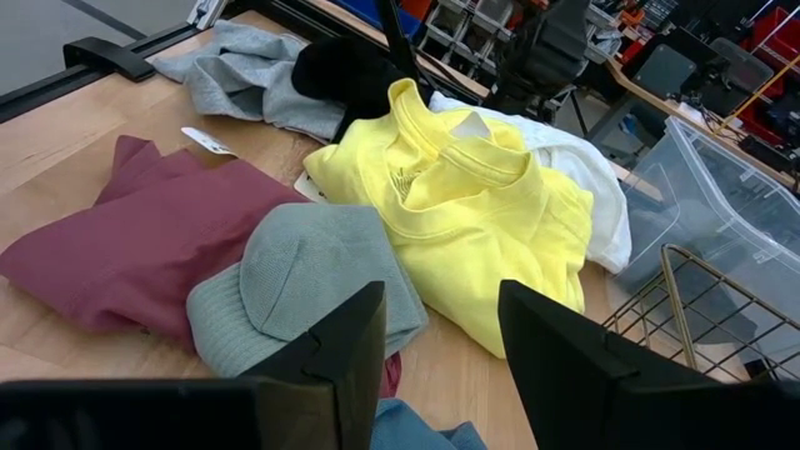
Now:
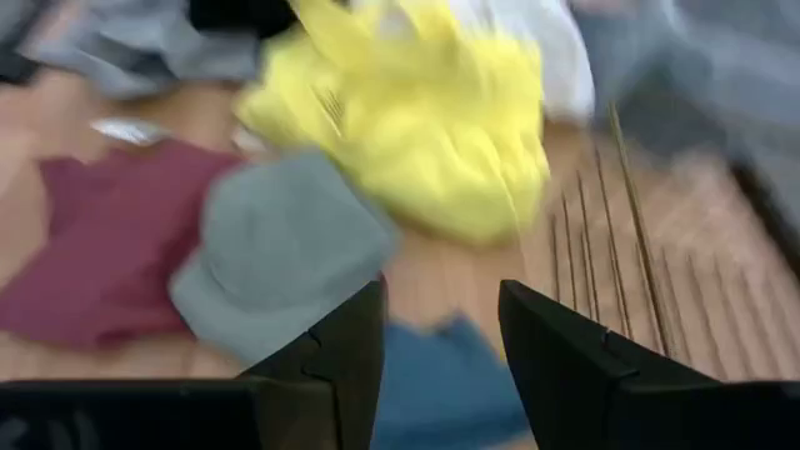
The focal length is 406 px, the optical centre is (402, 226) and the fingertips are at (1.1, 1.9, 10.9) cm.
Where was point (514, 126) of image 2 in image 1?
[561, 254]
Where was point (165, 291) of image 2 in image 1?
[183, 294]
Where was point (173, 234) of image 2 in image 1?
[213, 241]
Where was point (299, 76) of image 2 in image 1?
[377, 145]
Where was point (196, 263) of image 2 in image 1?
[227, 273]
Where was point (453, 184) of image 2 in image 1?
[493, 287]
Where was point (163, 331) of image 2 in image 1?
[161, 334]
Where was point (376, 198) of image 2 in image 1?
[413, 280]
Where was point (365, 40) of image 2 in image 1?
[444, 137]
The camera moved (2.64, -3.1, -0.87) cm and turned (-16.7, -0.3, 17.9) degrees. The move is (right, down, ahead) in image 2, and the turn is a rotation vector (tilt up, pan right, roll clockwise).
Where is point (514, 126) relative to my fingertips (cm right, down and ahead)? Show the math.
Match in image 1: (561, 254)
Lens distortion: small
Corrected for the turn = (561, 254) rotated by (16.7, 0.3, -17.9) degrees = (552, 82)
Shift in y = 82 − 126 = -44 px
Pixels from centre = 82 − 226 = -144 px
Depth = (focal length × move down − pixels from centre × move ahead) / shift = (406 × (-3.1) − (-144) × (-0.87)) / (-44) = (-1258.6 − 125.28) / (-44) = -1383.88 / (-44) = 31.5 cm
Right of the camera = (x − centre x) × depth / focal length = (514 − 402) × 31.5 / 406 = 8.7 cm
Down from the camera = (y − centre y) × depth / focal length = (126 − 226) × 31.5 / 406 = -7.8 cm
Offset = (right, down, depth) − fingertips = (8.7, -7.8, 31.5) − (1.1, 1.9, 10.9) = (7.6, -9.7, 20.6) cm
Between the fingers? no
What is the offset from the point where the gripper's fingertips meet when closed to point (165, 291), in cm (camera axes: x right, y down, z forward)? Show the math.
Match in image 1: (183, 294)
Lens distortion: small
Corrected for the turn = (183, 294) rotated by (16.7, 0.3, -17.9) degrees = (204, 239)
Shift in y = 239 − 291 = -52 px
Pixels from centre = 239 − 226 = 13 px
Depth = (focal length × move down − pixels from centre × move ahead) / shift = (406 × (-3.1) − 13 × (-0.87)) / (-52) = (-1258.6 − (-11.31)) / (-52) = -1247.29 / (-52) = 24.0 cm
Right of the camera = (x − centre x) × depth / focal length = (165 − 402) × 24.0 / 406 = -14.0 cm
Down from the camera = (y − centre y) × depth / focal length = (291 − 226) × 24.0 / 406 = 3.8 cm
Offset = (right, down, depth) − fingertips = (-14.0, 3.8, 24.0) − (1.1, 1.9, 10.9) = (-15.1, 1.9, 13.1) cm
Between the fingers? no
